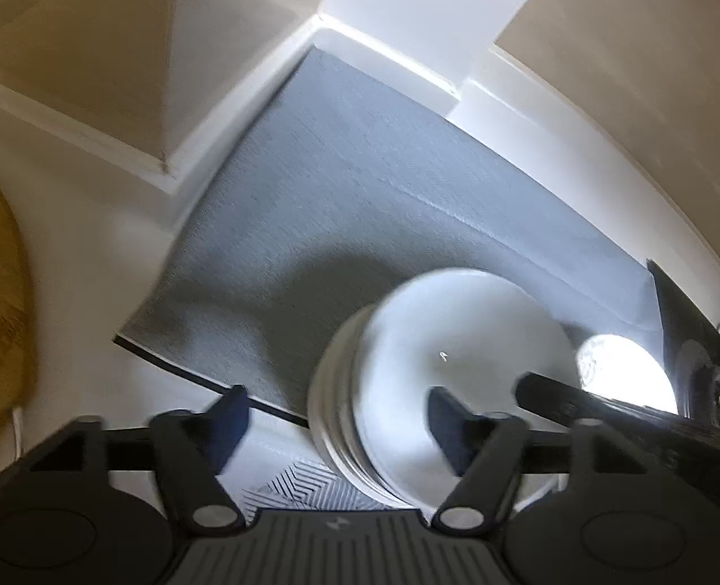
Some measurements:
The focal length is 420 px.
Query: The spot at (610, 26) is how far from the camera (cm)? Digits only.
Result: 34.2
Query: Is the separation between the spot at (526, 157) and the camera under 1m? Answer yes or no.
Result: yes
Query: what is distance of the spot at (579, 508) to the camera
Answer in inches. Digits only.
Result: 2.3
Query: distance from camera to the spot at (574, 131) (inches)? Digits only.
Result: 18.5
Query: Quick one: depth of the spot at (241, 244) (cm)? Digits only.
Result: 26.7
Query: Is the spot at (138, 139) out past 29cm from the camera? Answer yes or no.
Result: no
